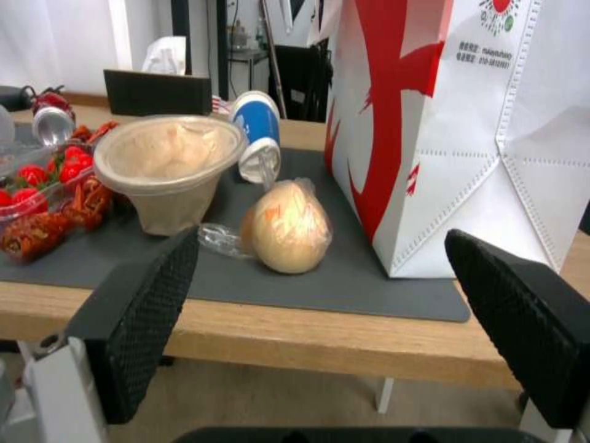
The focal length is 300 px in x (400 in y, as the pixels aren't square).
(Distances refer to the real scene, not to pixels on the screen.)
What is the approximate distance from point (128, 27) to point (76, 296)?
74.2 centimetres

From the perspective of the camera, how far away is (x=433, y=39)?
0.225m

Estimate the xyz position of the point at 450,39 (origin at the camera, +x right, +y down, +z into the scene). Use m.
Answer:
(0.117, -0.104, 0.224)

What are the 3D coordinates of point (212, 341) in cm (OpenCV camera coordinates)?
(-6.4, 6.8, 22.7)

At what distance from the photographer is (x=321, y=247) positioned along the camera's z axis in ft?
0.932

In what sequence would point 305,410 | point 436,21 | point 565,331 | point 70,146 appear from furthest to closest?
point 305,410 → point 70,146 → point 436,21 → point 565,331

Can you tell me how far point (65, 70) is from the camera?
0.783m

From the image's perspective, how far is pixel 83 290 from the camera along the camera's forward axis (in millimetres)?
255

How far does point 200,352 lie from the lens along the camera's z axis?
9.07 inches

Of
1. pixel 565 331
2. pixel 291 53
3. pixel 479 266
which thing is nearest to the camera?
pixel 565 331

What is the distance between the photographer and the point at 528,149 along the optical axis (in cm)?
26.6

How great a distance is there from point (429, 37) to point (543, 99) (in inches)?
4.52

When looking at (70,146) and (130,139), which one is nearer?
(130,139)

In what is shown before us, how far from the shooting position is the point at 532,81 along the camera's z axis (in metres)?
0.247

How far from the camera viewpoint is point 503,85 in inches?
9.65

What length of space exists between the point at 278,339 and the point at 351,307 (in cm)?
6.9

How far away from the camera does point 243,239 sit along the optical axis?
1.009 feet

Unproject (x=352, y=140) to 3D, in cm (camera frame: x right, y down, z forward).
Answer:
(6.9, -7.6, 36.9)

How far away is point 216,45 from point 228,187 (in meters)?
1.020

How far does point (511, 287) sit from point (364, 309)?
172 millimetres

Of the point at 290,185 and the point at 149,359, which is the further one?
the point at 290,185

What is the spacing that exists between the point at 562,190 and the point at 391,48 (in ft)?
0.610

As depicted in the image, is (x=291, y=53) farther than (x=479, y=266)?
Yes
